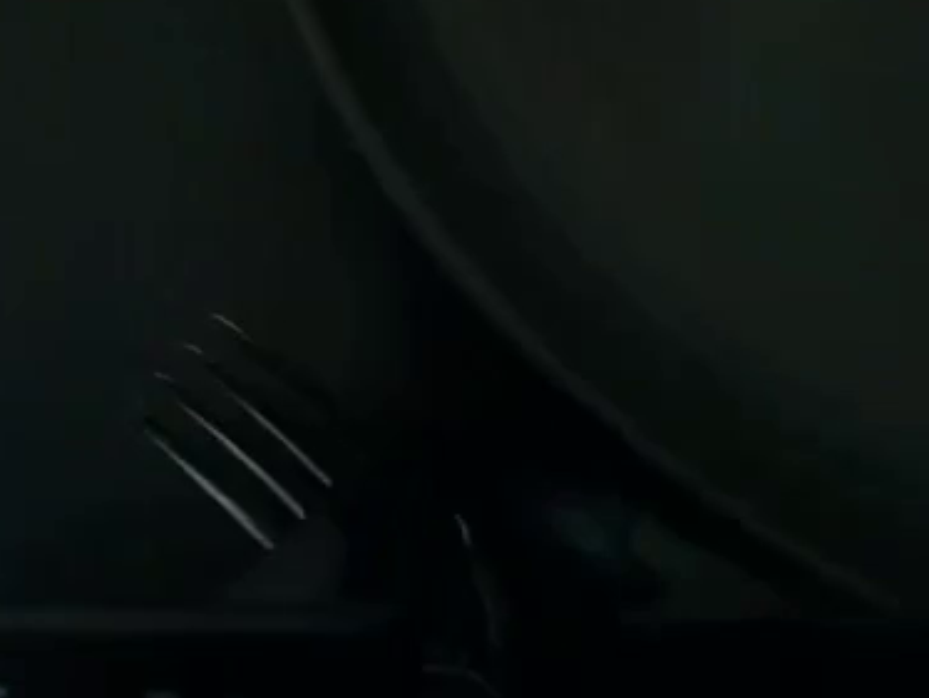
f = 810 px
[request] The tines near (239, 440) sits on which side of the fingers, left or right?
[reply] Left
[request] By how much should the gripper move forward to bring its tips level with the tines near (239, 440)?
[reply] 0.8 centimetres
